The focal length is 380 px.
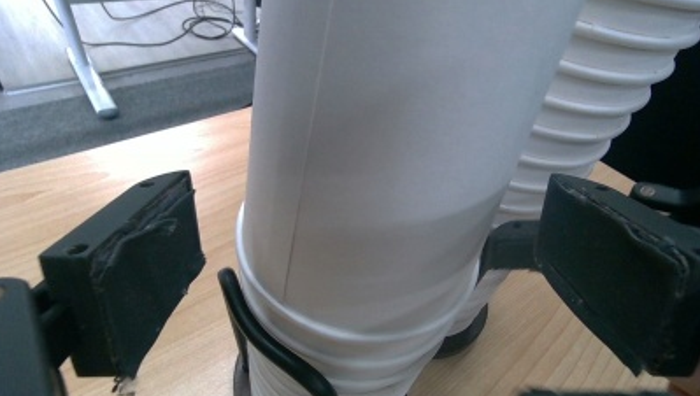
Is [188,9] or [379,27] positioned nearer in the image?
[379,27]

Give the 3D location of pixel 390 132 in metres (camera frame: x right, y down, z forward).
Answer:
(0.008, -0.013, 0.075)

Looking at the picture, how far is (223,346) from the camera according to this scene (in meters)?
0.247

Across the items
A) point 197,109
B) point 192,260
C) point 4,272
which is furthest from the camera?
point 197,109

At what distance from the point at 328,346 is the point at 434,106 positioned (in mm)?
77

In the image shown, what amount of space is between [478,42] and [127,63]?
1.836 metres

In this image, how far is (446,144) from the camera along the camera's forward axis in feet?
0.257

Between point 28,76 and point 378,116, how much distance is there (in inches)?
71.03

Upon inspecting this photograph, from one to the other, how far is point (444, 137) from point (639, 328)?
1.96 inches

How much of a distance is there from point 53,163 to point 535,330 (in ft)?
1.410

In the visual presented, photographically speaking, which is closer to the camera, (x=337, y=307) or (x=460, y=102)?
(x=460, y=102)

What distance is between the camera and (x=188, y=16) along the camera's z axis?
1946 mm

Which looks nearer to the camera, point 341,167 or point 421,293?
point 341,167

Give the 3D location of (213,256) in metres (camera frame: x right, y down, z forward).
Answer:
(-0.106, 0.046, 0.294)

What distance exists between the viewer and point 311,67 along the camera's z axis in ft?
0.239

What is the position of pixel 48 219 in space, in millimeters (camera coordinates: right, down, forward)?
(-234, 17, 289)

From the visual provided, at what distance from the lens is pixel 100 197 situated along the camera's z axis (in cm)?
31.3

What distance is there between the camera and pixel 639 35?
12.7 cm

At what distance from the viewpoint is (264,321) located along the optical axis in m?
0.120

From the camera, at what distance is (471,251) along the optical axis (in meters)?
0.108

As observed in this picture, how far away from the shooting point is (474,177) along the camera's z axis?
0.285ft

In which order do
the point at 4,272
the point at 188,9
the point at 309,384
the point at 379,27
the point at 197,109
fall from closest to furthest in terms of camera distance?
1. the point at 379,27
2. the point at 309,384
3. the point at 4,272
4. the point at 197,109
5. the point at 188,9
